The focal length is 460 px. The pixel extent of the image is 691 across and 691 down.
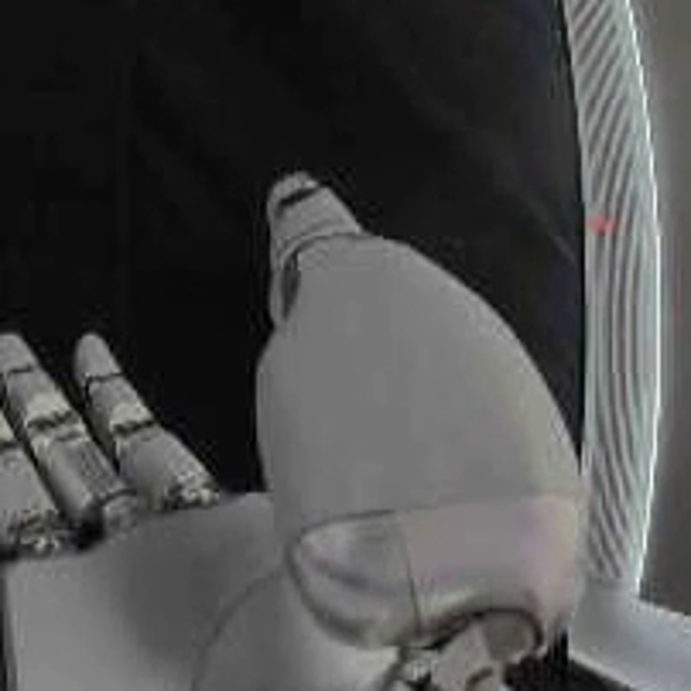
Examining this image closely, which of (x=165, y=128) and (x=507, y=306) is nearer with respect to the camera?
(x=165, y=128)

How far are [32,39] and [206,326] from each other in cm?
40.9

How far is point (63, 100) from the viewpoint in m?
0.487

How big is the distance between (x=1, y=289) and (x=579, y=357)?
1359mm

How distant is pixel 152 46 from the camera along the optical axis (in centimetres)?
55.4

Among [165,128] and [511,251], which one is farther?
[511,251]

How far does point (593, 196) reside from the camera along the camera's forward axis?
124.6cm

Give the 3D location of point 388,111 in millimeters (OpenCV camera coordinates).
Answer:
(89, -342, 814)

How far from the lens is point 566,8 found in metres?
1.265

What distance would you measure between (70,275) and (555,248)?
3.748 feet

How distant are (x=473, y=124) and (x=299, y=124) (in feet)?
1.511

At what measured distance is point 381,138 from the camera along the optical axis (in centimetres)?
80.5

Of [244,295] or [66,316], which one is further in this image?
[244,295]

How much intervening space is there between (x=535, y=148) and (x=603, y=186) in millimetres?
287

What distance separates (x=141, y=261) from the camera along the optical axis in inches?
22.41

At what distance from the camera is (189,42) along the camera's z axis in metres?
0.587

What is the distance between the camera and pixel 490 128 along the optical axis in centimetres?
100.7

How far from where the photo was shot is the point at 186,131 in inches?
23.37

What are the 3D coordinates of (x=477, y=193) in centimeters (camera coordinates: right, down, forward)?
(29.2, -25.2, 97.1)

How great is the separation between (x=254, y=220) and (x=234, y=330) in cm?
13.1

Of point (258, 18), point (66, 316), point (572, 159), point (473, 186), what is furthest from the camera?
point (572, 159)

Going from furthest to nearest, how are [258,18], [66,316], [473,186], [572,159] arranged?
[572,159], [473,186], [258,18], [66,316]

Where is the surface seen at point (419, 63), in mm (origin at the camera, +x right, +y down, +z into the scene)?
(166, -448, 867)
